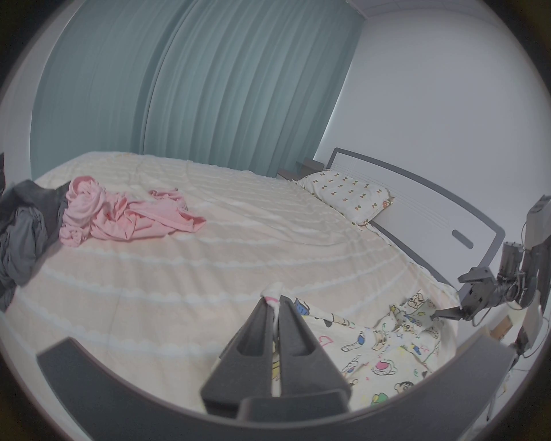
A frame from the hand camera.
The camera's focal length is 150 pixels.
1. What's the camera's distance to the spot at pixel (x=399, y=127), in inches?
around 30.9 inches
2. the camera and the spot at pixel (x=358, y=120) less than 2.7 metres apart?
yes
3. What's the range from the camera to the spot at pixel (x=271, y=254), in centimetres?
around 34.9 centimetres
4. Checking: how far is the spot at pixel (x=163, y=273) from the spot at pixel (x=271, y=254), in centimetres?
around 23.0 centimetres
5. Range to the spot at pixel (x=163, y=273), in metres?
around 0.208 metres
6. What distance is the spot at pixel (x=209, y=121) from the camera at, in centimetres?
around 101.6 centimetres
